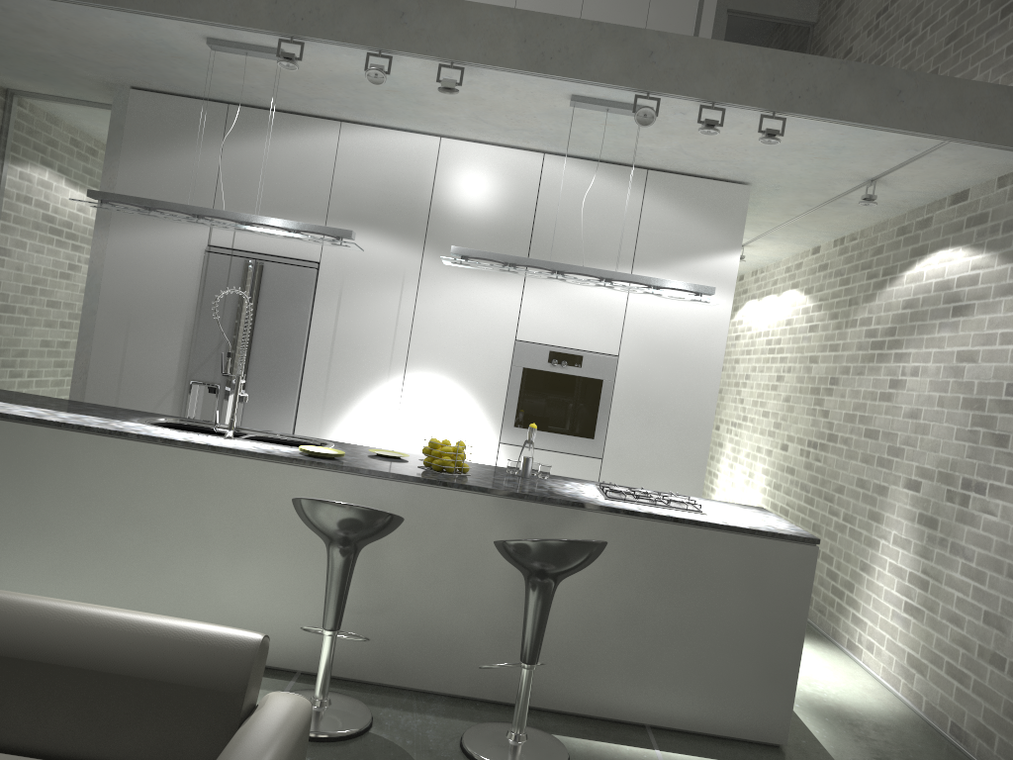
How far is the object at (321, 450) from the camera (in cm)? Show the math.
Endpoints: (298, 447), (344, 453)
True span: about 22.1 cm
Span in pixels = sqrt((344 - 298)^2 + (453 - 447)^2) = 46 px
Focal length: about 880 px
Distance from the camera = focal length * true span / span in pixels = 880 * 22.1 / 46 = 422.8 cm
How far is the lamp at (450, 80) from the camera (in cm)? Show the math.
Endpoints: (450, 63), (450, 94)
True span: about 15.2 cm
Span in pixels = 94 - 63 = 31 px
Distance from the camera = focal length * true span / span in pixels = 880 * 15.2 / 31 = 431.5 cm
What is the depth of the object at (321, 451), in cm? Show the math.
Endpoints: (298, 449), (344, 453)
True span: about 22.0 cm
Span in pixels = sqrt((344 - 298)^2 + (453 - 449)^2) = 46 px
Distance from the camera = focal length * true span / span in pixels = 880 * 22.0 / 46 = 420.9 cm
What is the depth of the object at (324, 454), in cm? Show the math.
Endpoints: (300, 452), (344, 455)
True span: about 20.7 cm
Span in pixels = sqrt((344 - 300)^2 + (455 - 452)^2) = 44 px
Distance from the camera = focal length * true span / span in pixels = 880 * 20.7 / 44 = 414.0 cm
